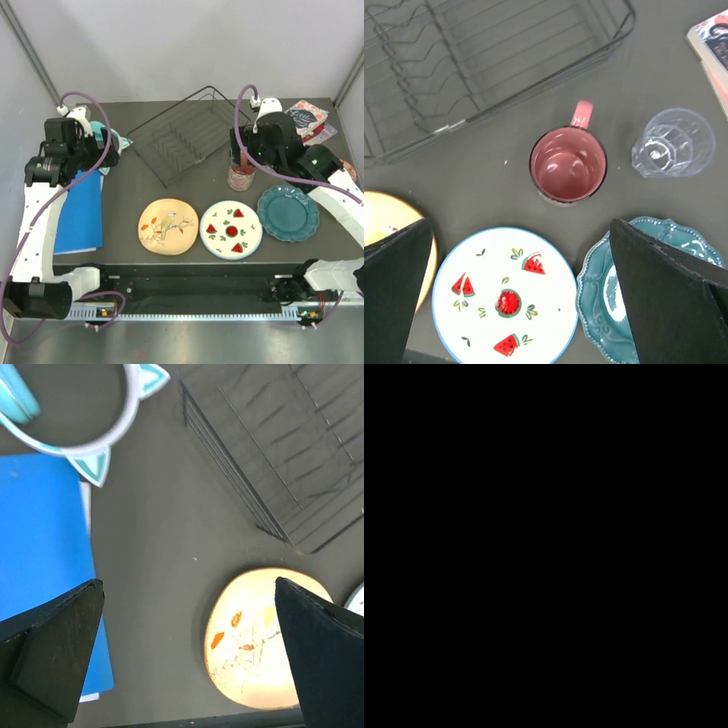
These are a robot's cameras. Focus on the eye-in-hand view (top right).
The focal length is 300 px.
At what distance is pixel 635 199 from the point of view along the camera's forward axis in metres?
0.440

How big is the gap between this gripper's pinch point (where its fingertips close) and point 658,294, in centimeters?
7.2

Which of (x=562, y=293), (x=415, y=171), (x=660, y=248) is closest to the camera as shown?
(x=660, y=248)

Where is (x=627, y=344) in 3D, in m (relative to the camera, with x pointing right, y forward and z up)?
(0.110, 0.404, -0.220)

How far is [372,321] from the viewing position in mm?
88

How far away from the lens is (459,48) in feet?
1.551

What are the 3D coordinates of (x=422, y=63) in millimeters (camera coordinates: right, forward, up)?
(-201, 471, 193)

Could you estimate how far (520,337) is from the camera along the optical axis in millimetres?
411

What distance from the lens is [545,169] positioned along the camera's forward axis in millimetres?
431

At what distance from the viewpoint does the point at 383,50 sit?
472mm

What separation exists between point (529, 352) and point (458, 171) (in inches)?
11.02

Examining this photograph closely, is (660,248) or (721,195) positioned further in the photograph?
(721,195)

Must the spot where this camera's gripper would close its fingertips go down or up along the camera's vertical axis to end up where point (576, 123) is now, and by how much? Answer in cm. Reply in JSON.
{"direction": "up", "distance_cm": 10.9}

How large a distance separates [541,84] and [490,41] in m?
0.113

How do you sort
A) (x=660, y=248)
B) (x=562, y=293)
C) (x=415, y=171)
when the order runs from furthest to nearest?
(x=415, y=171), (x=562, y=293), (x=660, y=248)

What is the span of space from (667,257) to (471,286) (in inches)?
14.80

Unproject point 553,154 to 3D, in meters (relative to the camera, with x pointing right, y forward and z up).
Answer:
(0.010, 0.428, 0.038)

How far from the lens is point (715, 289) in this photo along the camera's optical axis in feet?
0.232

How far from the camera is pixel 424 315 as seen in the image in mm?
424

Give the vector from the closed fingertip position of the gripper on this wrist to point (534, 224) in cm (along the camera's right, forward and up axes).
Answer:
(-0.5, 28.9, -4.2)

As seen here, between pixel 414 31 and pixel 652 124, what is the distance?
40.6 cm

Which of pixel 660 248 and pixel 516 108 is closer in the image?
pixel 660 248

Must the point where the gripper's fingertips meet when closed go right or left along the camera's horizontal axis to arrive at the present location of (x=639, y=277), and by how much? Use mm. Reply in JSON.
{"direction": "right", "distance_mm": 48}

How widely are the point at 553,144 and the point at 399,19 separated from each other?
348mm

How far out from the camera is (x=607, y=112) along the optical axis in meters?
0.457

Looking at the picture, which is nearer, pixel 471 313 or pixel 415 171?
pixel 471 313

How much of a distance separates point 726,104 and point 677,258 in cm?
44.0
